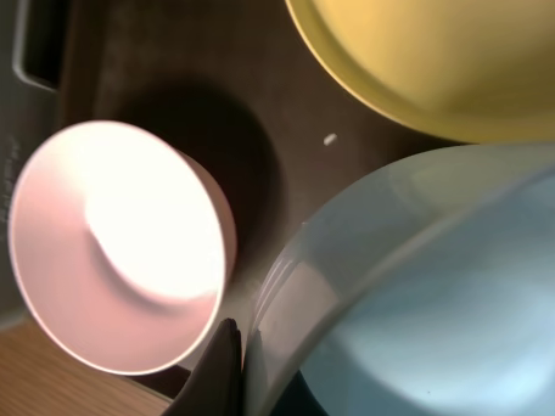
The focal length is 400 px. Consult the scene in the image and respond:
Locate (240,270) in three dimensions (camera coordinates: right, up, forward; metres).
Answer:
(-0.020, -0.034, 0.211)

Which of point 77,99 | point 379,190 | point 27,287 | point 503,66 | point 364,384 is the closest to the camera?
point 379,190

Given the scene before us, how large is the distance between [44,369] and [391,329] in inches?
10.00

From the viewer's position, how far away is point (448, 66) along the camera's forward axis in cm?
17.5

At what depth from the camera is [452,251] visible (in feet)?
0.359

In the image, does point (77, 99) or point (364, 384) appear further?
point (77, 99)

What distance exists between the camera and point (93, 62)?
0.216m

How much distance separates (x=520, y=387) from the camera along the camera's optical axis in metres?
0.124

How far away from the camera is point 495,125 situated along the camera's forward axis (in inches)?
6.59

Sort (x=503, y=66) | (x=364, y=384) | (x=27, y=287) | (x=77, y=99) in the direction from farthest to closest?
(x=77, y=99), (x=27, y=287), (x=503, y=66), (x=364, y=384)

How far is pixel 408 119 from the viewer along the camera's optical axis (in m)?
0.169

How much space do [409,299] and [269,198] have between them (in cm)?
10.2

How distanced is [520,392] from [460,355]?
0.072 ft

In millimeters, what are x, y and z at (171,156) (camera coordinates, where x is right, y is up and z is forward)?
(-45, 22, 163)

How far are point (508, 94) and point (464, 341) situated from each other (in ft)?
0.353

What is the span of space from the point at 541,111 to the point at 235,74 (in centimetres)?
13.3

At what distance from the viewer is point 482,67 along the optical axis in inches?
6.79

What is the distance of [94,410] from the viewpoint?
0.829ft

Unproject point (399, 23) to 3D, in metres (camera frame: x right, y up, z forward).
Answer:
(0.053, 0.081, 0.177)

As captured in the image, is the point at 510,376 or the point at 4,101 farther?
the point at 4,101

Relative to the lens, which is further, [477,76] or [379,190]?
[477,76]

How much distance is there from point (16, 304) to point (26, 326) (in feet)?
0.092

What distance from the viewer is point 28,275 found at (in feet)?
0.637
